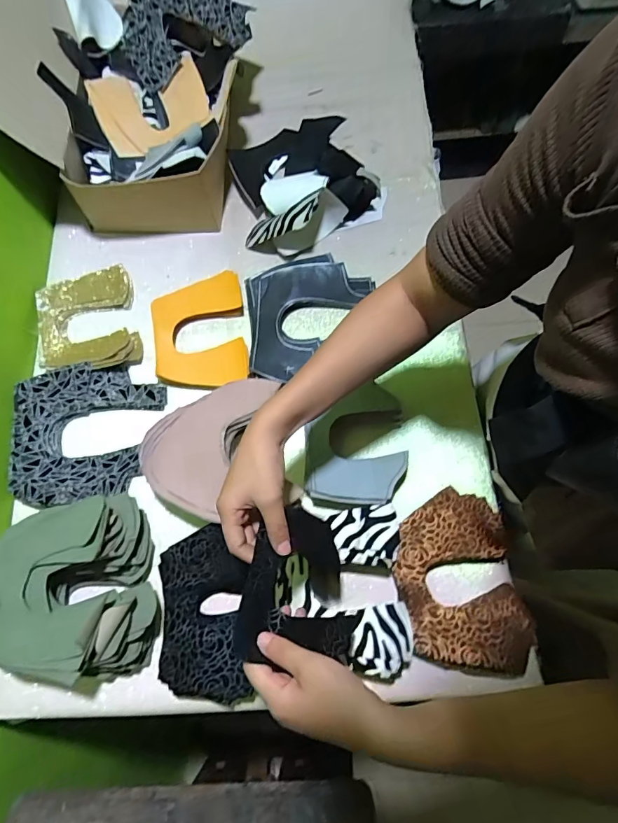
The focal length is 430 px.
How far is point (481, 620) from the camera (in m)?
0.474
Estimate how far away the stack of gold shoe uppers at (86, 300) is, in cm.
61.8
